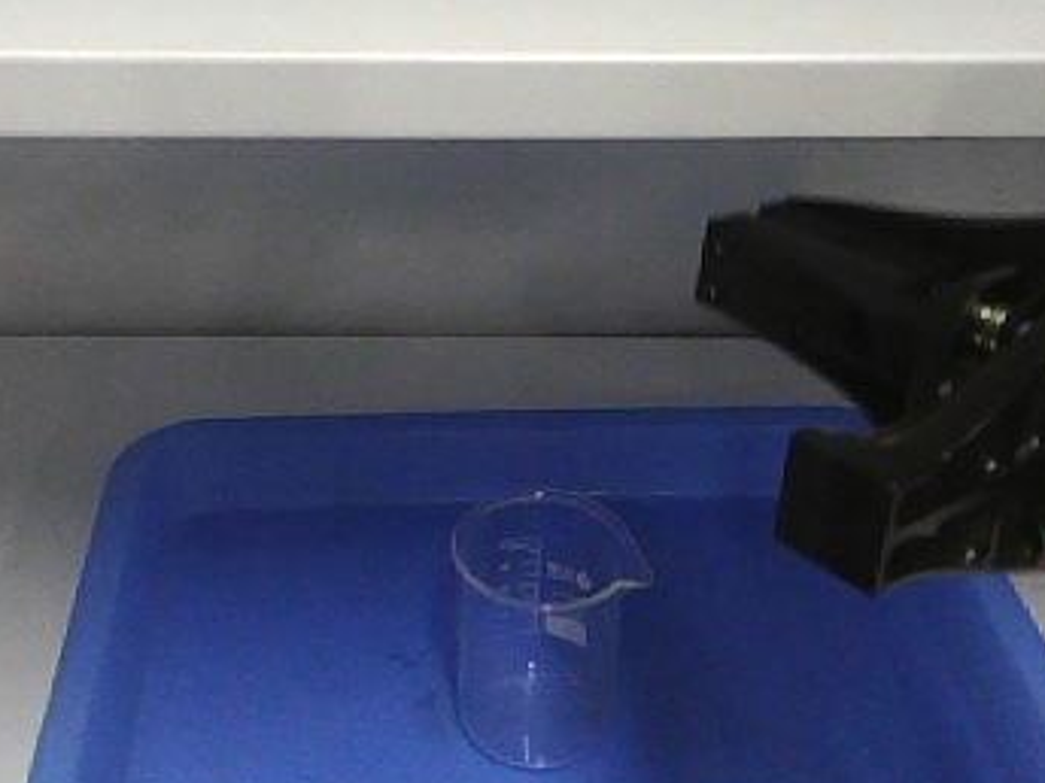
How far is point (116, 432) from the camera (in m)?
0.669
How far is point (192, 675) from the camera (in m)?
0.530
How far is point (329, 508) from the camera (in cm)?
61.2
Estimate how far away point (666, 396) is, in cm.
70.0
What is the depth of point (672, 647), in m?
0.545
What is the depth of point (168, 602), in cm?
56.3
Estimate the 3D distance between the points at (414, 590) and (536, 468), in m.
0.077
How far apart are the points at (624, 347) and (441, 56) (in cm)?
44.5
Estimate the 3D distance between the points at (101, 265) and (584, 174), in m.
0.242
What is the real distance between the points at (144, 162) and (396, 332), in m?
0.151
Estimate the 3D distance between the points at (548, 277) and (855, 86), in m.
0.441
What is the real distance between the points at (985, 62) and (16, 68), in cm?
20.1
